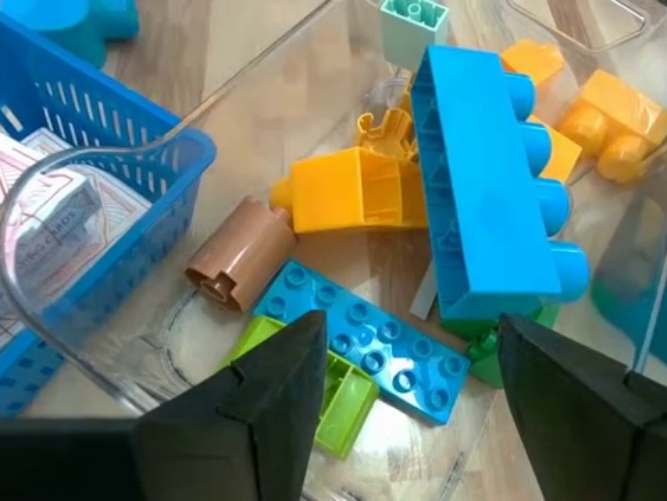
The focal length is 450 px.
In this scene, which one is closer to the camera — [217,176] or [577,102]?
[217,176]

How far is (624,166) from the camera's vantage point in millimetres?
267

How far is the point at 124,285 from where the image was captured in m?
0.185

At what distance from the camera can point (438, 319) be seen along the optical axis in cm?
22.2

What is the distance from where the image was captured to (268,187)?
0.242 metres

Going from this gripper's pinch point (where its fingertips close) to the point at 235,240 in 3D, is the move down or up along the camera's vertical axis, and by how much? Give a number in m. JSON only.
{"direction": "up", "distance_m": 0.024}

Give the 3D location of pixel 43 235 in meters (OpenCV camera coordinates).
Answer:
(-0.098, -0.005, 0.161)

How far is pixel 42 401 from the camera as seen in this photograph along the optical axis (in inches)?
7.24

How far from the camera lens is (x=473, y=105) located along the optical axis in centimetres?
20.1

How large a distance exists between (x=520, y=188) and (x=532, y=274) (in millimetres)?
40

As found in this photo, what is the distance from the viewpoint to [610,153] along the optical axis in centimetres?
26.9

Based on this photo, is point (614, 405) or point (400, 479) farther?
point (400, 479)

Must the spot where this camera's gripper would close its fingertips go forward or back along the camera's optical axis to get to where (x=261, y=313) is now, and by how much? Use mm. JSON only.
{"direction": "forward", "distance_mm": 89}

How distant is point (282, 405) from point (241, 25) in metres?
0.281

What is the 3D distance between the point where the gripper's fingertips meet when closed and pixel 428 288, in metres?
0.124

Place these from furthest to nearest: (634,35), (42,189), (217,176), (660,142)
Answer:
(634,35)
(660,142)
(217,176)
(42,189)

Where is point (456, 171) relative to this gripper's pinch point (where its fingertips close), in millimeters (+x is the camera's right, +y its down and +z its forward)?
(31, -52, 75)

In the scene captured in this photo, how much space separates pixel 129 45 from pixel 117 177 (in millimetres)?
106

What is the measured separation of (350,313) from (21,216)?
126 millimetres

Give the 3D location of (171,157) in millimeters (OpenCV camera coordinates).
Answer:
(-65, -38, 190)

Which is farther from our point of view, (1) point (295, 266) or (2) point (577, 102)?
(2) point (577, 102)

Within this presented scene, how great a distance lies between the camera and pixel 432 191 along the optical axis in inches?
7.89

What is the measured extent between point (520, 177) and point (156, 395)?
0.175 metres

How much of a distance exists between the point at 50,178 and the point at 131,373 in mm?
82

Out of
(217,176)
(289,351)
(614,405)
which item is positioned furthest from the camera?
(217,176)

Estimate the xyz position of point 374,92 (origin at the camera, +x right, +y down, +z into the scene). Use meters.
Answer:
(0.027, -0.100, 0.286)

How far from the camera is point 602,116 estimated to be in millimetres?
269
